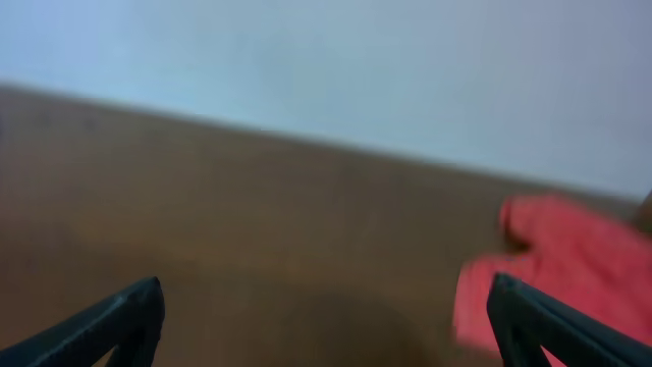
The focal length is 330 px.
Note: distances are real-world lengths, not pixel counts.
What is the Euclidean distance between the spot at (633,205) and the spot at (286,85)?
64.3 cm

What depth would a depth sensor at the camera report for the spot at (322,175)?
50.5 cm

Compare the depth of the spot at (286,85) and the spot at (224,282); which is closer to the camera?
the spot at (224,282)

